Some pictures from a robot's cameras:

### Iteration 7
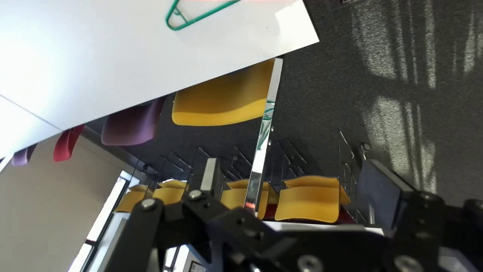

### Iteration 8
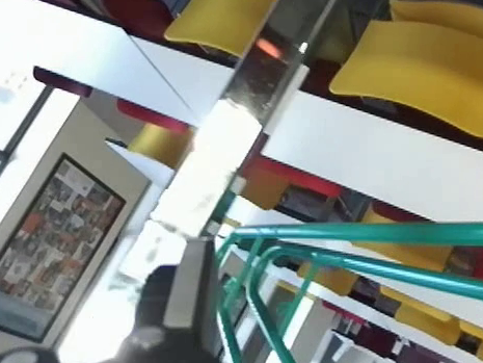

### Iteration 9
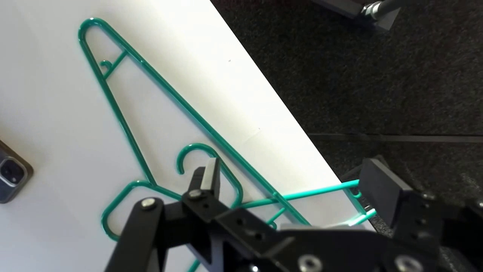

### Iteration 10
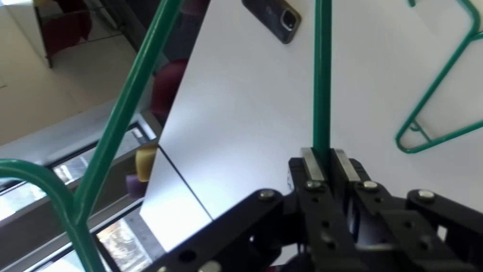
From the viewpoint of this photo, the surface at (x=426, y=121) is 1.8 feet away.
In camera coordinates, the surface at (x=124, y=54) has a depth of 10.7 feet.
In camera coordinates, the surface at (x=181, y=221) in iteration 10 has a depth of 6.7 feet.
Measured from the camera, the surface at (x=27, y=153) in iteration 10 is 9.6 feet away.
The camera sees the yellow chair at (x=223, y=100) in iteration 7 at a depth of 3.5 feet.
